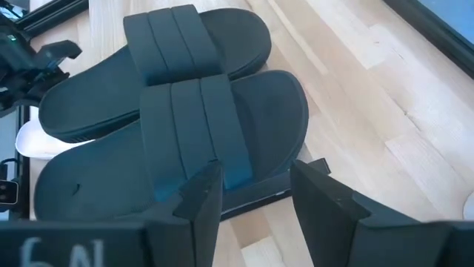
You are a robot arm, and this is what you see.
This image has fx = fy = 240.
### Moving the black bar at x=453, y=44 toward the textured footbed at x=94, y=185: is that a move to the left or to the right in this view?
left

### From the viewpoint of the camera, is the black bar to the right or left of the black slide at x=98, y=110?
right

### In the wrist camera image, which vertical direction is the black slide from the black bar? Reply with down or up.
down

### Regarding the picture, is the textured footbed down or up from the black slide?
down

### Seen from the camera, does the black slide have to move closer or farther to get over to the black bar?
farther

